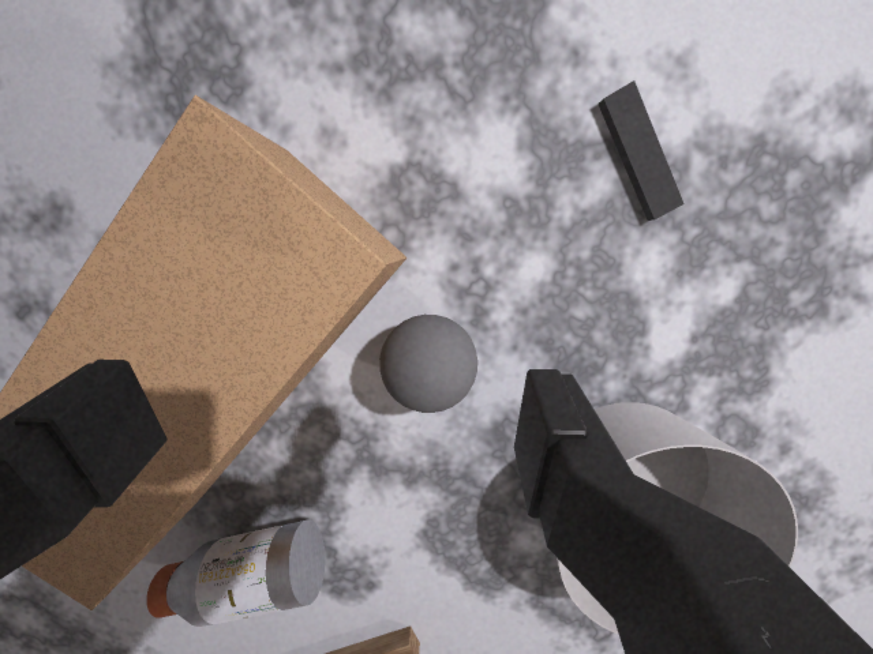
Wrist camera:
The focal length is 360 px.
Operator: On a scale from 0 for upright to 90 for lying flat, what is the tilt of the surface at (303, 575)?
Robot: approximately 0°
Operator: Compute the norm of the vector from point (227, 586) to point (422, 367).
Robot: approximately 19 cm
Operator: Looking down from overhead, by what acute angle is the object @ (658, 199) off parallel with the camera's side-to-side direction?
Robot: approximately 61°
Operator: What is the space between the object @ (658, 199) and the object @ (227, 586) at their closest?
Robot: approximately 29 cm
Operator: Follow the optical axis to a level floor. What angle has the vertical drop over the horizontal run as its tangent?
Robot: approximately 77°
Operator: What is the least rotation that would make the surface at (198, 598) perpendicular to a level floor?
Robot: approximately 69°
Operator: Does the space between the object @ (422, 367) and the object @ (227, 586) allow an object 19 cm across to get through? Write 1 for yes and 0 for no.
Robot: 0
